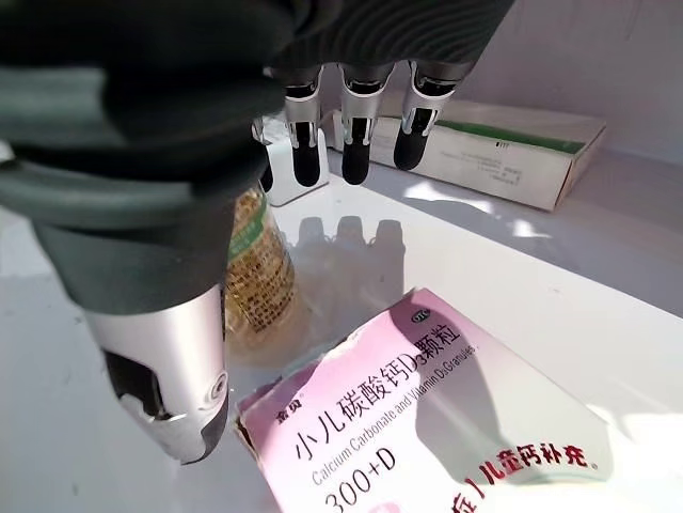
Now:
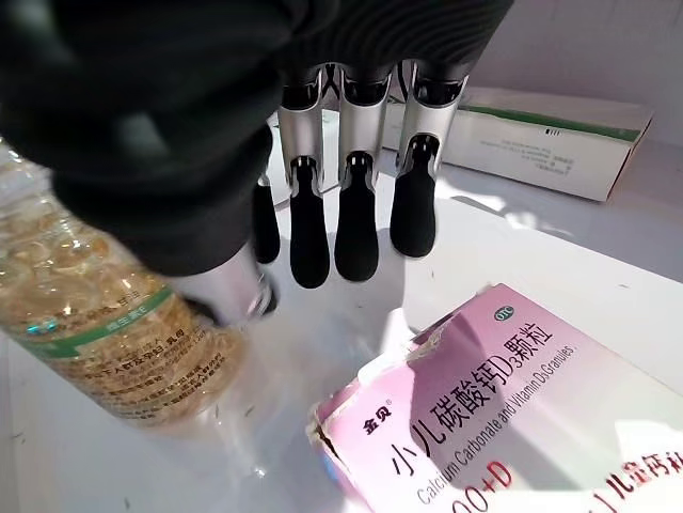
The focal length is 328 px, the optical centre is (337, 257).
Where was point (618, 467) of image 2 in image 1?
[494, 455]
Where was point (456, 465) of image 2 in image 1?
[349, 450]
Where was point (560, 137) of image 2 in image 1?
[509, 149]
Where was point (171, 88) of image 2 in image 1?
on the gripper
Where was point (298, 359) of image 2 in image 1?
[246, 359]
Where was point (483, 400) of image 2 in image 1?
[385, 393]
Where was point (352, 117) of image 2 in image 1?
moved
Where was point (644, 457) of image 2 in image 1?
[519, 447]
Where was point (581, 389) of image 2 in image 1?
[474, 384]
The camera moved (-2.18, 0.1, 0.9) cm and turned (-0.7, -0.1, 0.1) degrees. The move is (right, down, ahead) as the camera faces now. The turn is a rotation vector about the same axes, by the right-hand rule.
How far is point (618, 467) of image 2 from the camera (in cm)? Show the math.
Match in image 1: (494, 455)
Lens distortion: small
Corrected for the turn = (494, 455) rotated by (0.7, 0.1, -0.1) degrees = (494, 449)
Disparity in x = 494 - 618 = -124 px
Pixels from centre = 494 - 337 = 157 px
Depth = (focal length * move right - pixels from centre * move ahead) / disparity = (328 * (-2.18) - 157 * 0.9) / (-124) = (-715.04 - 141.3) / (-124) = -856.34 / (-124) = 6.9 cm
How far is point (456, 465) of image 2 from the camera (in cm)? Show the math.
Match in image 1: (349, 450)
Lens distortion: small
Corrected for the turn = (349, 450) rotated by (0.7, 0.1, -0.1) degrees = (350, 445)
Disparity in x = 350 - 456 = -106 px
Pixels from centre = 350 - 337 = 13 px
Depth = (focal length * move right - pixels from centre * move ahead) / disparity = (328 * (-2.18) - 13 * 0.9) / (-106) = (-715.04 - 11.7) / (-106) = -726.74 / (-106) = 6.9 cm
